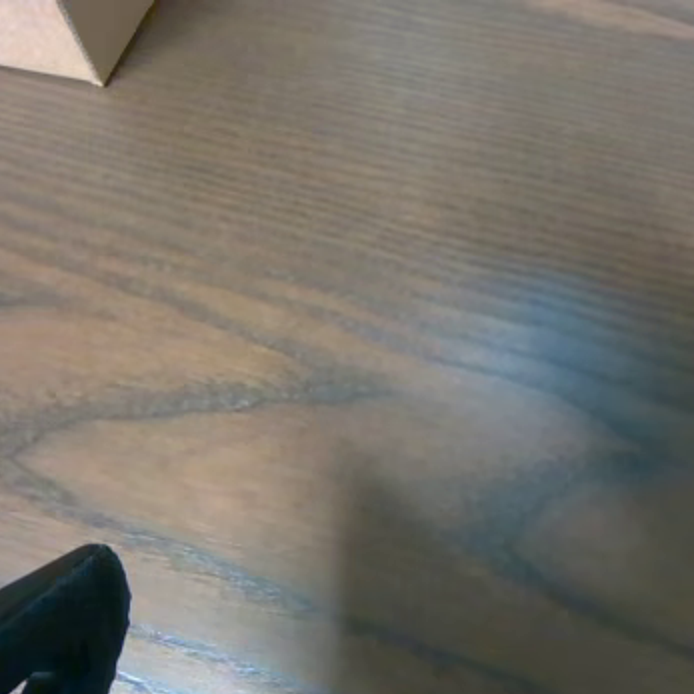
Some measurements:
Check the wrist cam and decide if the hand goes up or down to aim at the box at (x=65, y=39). up
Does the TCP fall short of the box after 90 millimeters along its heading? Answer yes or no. yes
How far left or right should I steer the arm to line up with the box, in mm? left by 127 millimeters
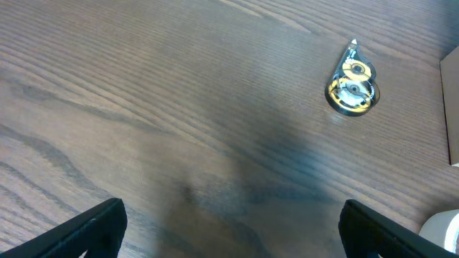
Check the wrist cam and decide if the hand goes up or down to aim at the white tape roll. down
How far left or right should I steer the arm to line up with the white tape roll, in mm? right by 140 millimeters
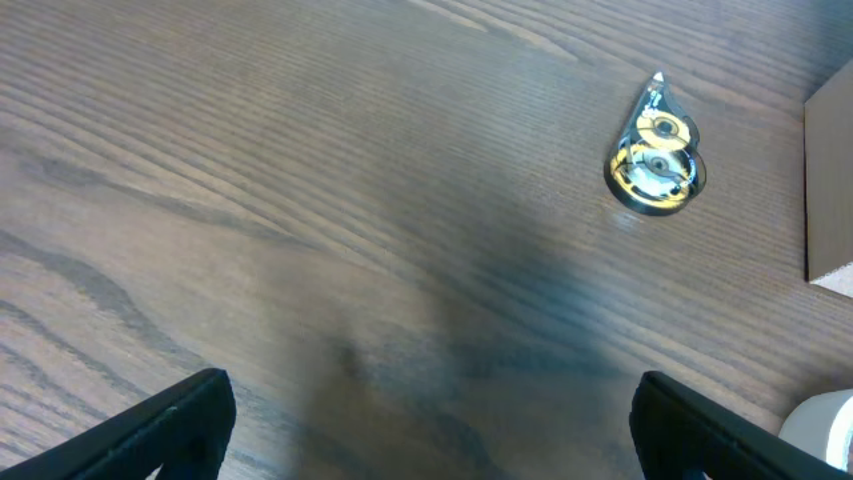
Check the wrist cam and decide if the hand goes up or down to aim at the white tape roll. down
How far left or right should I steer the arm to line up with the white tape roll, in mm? right by 142 millimeters
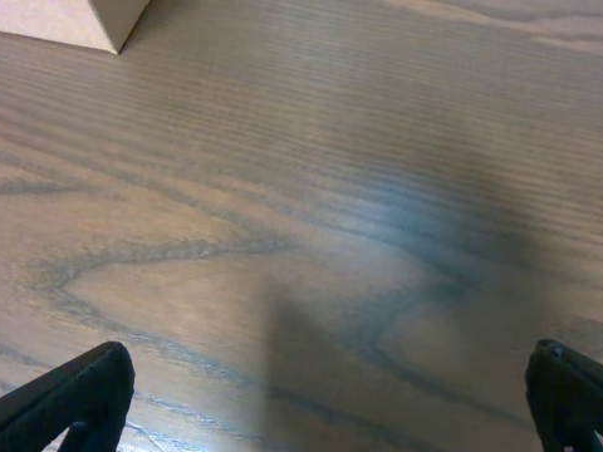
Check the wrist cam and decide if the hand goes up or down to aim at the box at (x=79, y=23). up
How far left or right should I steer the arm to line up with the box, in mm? left by 136 millimeters
